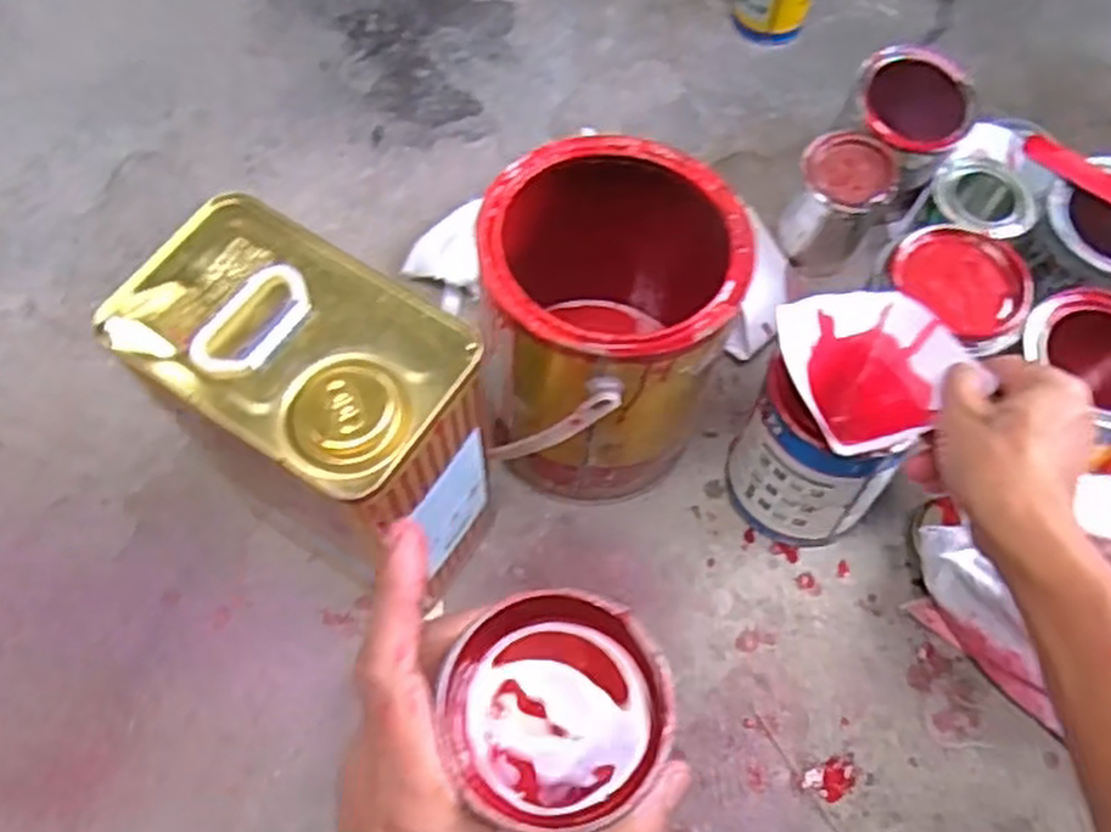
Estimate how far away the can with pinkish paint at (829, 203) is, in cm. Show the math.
Edges: (871, 137), (801, 275)
True span ≈ 12.8 cm
Span in pixels = √((871 - 801)² + (275 - 137)²) = 155 px
Focal length ≈ 880 px
Distance from the camera = focal length × true span / span in pixels = 880 × 12.8 / 155 = 72.7 cm
